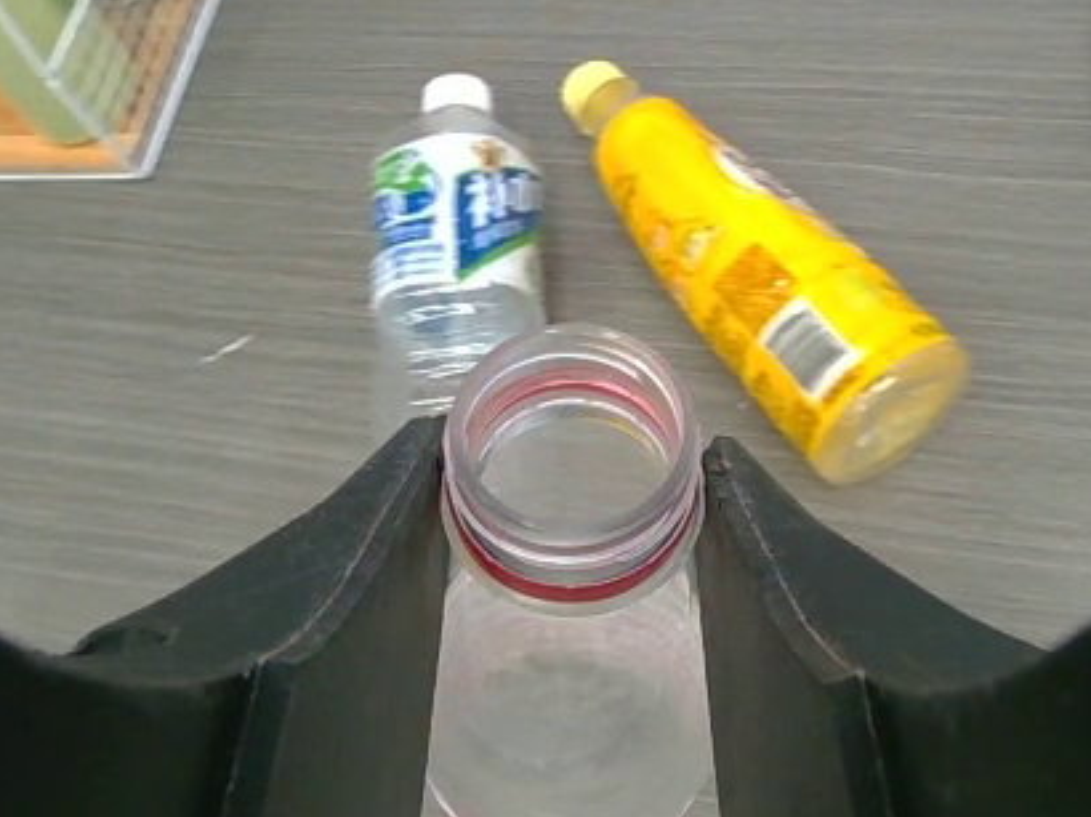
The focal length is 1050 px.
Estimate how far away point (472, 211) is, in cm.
40.7
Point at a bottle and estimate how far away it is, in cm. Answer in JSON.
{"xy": [820, 333], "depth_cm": 35.6}
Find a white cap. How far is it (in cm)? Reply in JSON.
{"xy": [448, 91], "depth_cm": 45.8}
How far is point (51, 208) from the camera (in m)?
0.533
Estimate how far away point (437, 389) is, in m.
0.376
